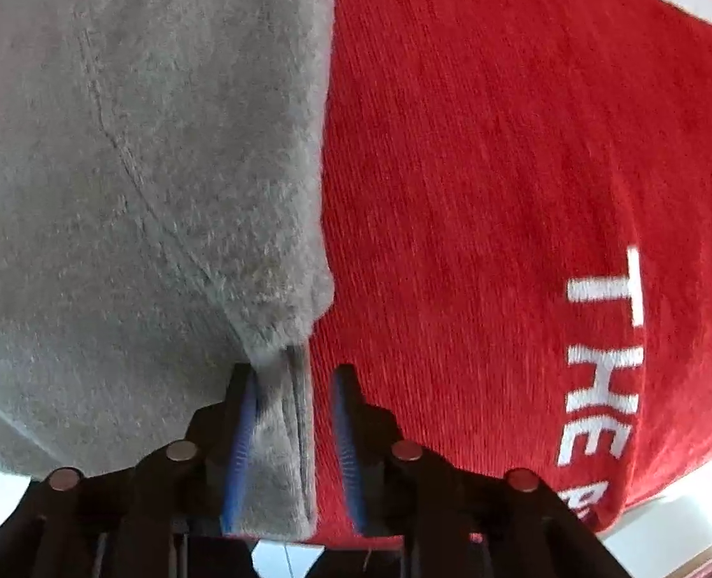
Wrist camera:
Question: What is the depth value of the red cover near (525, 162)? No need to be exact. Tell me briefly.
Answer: Roughly 0.13 meters from the viewpoint.

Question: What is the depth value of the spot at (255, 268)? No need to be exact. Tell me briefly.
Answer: Roughly 0.11 meters from the viewpoint.

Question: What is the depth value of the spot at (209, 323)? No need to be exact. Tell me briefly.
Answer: Roughly 0.11 meters from the viewpoint.

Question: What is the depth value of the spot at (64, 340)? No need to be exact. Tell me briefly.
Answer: Roughly 0.11 meters from the viewpoint.

